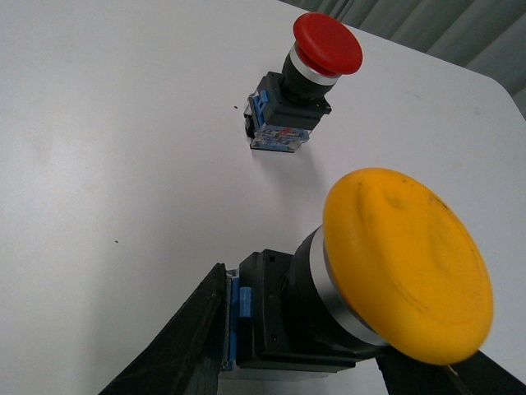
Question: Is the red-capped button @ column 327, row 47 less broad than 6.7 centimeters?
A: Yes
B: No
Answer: A

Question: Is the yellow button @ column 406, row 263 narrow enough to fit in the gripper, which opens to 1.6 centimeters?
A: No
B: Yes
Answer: A

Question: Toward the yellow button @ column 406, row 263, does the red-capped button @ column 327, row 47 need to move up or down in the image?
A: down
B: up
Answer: A

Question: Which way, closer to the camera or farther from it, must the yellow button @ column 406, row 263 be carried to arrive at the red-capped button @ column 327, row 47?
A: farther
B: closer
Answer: A

